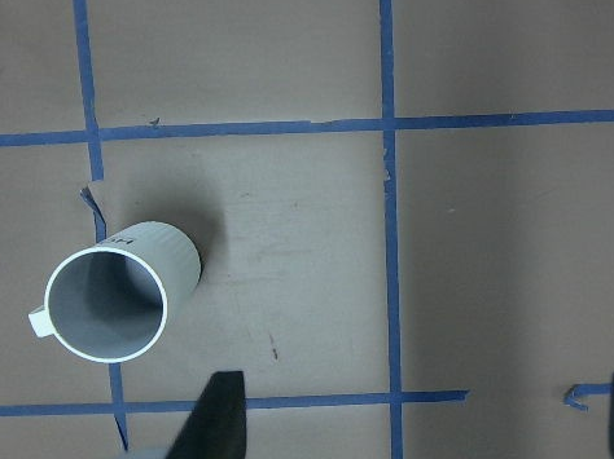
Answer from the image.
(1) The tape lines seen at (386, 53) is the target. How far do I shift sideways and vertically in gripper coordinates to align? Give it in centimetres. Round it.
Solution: left 1 centimetre / up 11 centimetres
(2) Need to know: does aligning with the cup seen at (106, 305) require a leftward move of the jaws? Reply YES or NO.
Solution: YES
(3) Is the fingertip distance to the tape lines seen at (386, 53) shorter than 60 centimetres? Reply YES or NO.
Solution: YES
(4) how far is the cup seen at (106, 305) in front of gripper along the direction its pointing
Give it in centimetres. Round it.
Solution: 30 centimetres
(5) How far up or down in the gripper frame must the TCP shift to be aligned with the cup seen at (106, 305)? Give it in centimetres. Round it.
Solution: down 8 centimetres
